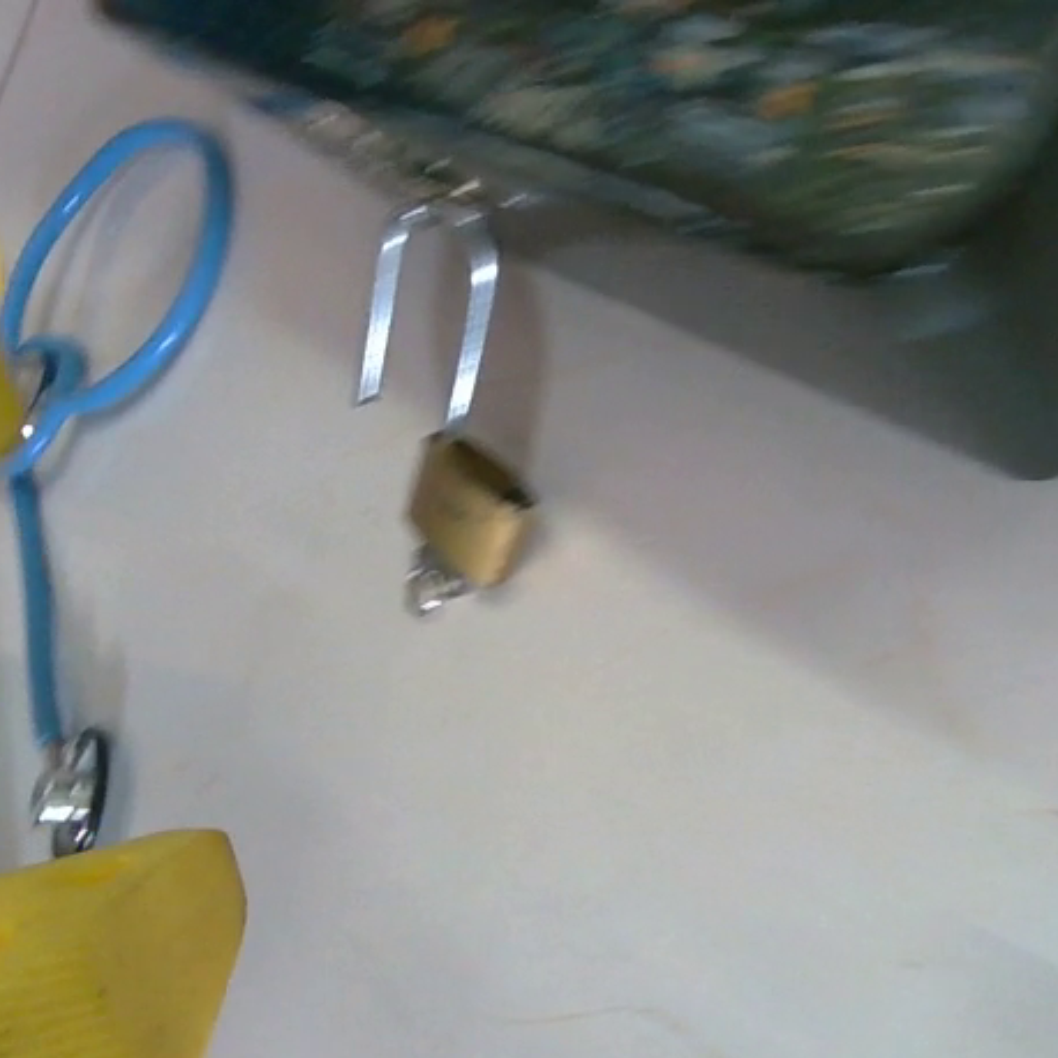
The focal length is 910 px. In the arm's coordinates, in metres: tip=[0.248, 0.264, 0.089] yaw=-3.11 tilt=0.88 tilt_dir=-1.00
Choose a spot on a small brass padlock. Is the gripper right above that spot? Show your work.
Small brass padlock: at (472, 507)
Going straight down, the gripper lands at: (910, 844)
Offset right in the image: about -0.090 m
Offset up in the image: about 0.071 m
Image right, in the arm's axes = (cos(yaw), sin(yaw)) = (cos(-3.11), sin(-3.11)) = (-1.000, -0.032)
Image up, in the arm's axes = (-sin(yaw), cos(yaw)) = (0.032, -1.000)
Move = offset right * image right + offset up * image up = -0.090 * (-1.000, -0.032) + 0.071 * (0.032, -1.000) = (0.092, -0.068) m
Target = tip + move = (0.248, 0.264) + (0.092, -0.068) = (0.340, 0.196) m
Distance to move = sqrt(0.092^2 + (-0.068)^2) = 0.114 m
Lined up (within 0.02 m)? 0.114 >= 0.02, so no
